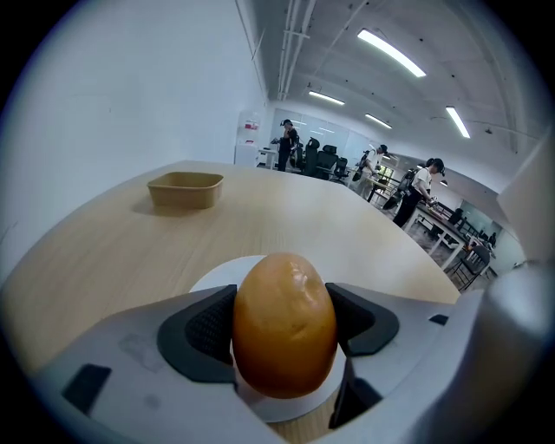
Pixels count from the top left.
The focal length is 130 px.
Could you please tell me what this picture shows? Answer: A gripper is holding a brown, rounded, bun-like object above a white plate on a light wooden table, with people working in the room behind.
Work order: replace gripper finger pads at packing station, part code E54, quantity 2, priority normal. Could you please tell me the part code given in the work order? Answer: E54
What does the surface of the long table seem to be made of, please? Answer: It seems to be made of light-coloured wood or a wood-effect laminate.
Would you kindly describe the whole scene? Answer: This is a wide-angle view from a gripper holding an orange-brown, bun-like item over a white plate on a pale wooden table, with a tan rectangular container further back by a white wall. Beyond the table, several people wearing dark caps stand in a bright room with more tables and chairs. Long strip lights hang from the white ceiling.
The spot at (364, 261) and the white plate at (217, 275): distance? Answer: Best guess: 8.8 inches.
